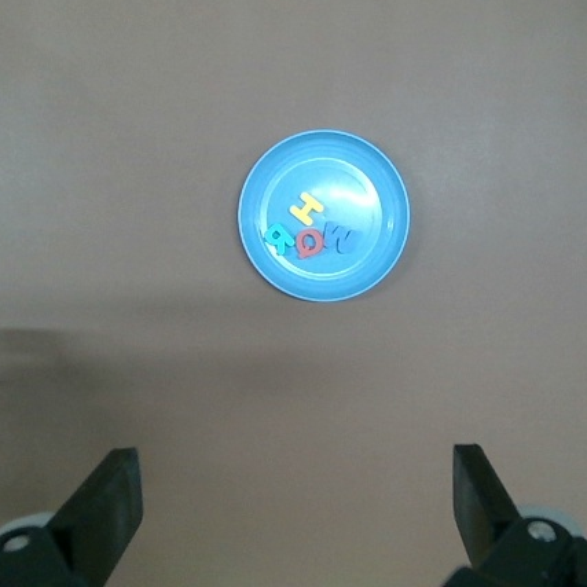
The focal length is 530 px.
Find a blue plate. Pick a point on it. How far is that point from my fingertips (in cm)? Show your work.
Where the fingertips would meet: at (297, 452), depth ≈ 16.4 cm
Blue plate: at (371, 175), depth ≈ 62.5 cm
Ahead = object depth − fingertip depth = 62.5 − 16.4 = 46.1 cm
Right of the fingertips ≈ 5.6 cm
Down from the fingertips ≈ -15.8 cm
Total distance = √(ahead² + right² + down²) = √(46.1² + 5.6² + (-15.8)²) = 49.1 cm
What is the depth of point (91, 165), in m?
0.63
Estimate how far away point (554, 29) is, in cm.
62.3
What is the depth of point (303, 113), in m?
0.63
